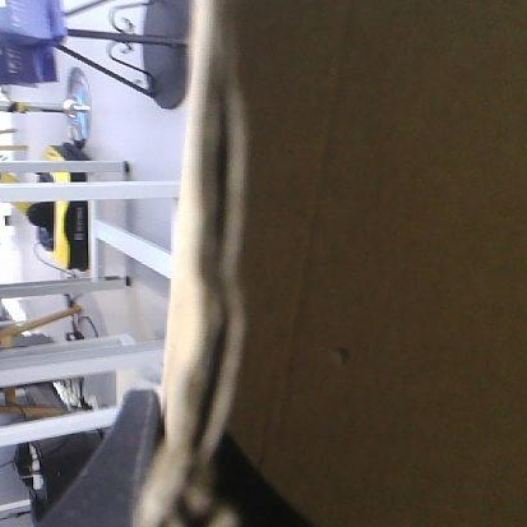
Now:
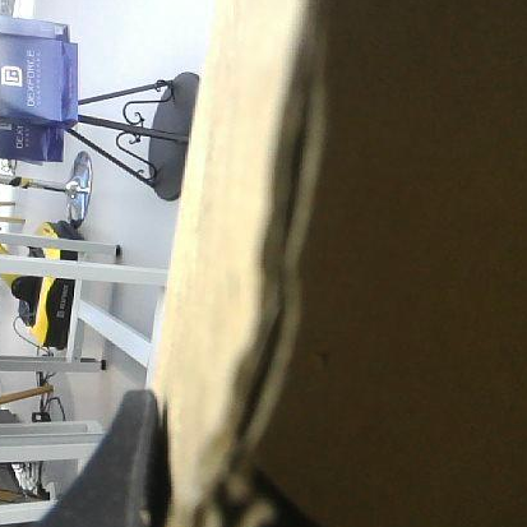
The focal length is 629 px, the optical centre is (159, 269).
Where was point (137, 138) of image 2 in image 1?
[129, 46]
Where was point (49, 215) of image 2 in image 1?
[51, 138]
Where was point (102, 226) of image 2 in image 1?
[107, 143]
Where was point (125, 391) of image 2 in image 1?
[151, 301]
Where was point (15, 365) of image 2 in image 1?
[42, 290]
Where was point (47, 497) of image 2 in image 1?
[91, 410]
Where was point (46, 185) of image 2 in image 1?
[44, 107]
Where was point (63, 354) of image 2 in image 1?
[86, 274]
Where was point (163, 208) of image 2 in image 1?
[166, 118]
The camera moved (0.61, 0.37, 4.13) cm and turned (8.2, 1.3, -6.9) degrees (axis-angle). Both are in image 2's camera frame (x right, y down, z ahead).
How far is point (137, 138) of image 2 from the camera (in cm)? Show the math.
In image 1: (129, 46)
Lens distortion: small
Without the rotation = (129, 46) rotated by (-8.2, -1.3, 6.9) degrees = (137, 140)
Disparity in y = 140 - 138 = 2 px, too small to triangulate
Depth by eye ≈ 274.3 cm
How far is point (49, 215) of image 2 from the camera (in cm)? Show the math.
In image 1: (51, 138)
Lens distortion: small
Without the rotation = (51, 138) rotated by (-8.2, -1.3, 6.9) degrees = (50, 217)
Disparity in y = 217 - 215 = 2 px, too small to triangulate
Depth by eye ≈ 382.9 cm
